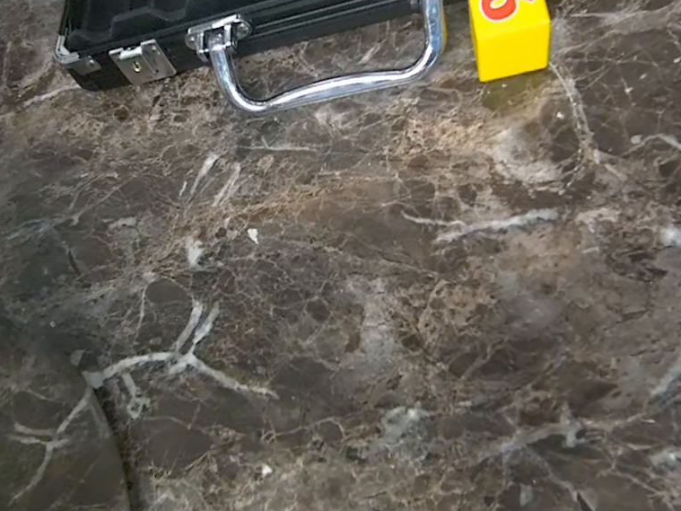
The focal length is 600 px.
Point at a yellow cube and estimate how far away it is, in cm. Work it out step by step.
Pixel: (510, 13)
Edge pixels: (472, 31), (548, 14)
Span in pixels = sqrt((548 - 472)**2 + (31 - 14)**2) = 78 px
Actual span ~ 2.9 cm
Depth = focal length * actual span / span in pixels = 600 * 2.9 / 78 = 22.3 cm
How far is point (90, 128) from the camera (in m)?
0.329
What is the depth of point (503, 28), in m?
0.234
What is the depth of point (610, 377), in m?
0.205
